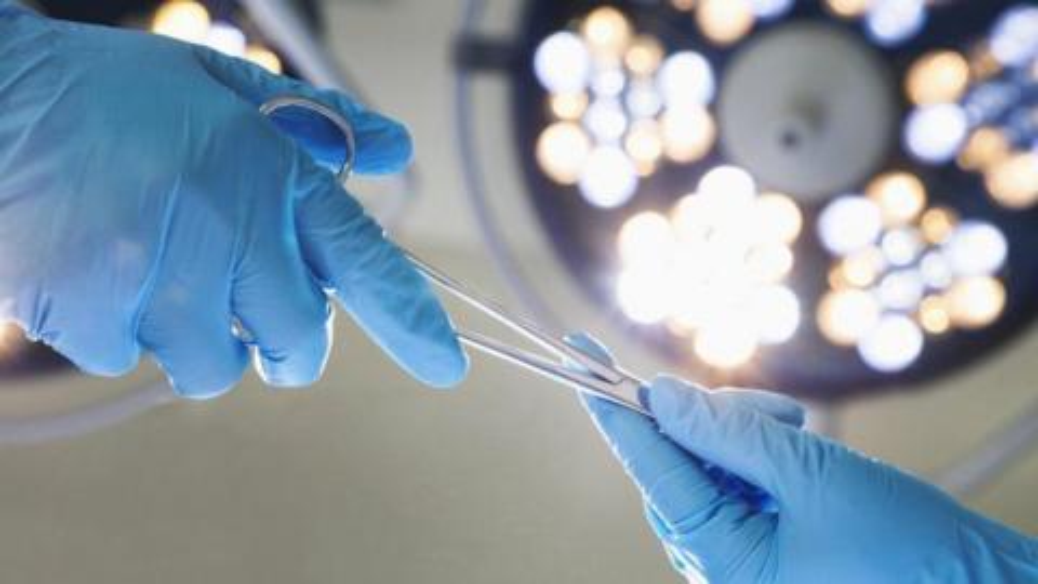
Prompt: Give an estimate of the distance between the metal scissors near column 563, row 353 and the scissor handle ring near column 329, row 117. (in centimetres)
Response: 9.9

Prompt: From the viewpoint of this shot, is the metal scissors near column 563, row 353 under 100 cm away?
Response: Yes

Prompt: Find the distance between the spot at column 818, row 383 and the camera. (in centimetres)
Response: 69.3

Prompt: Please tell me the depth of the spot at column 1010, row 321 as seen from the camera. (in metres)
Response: 0.691

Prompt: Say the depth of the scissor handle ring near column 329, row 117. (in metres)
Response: 0.508

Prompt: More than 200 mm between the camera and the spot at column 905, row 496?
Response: Yes

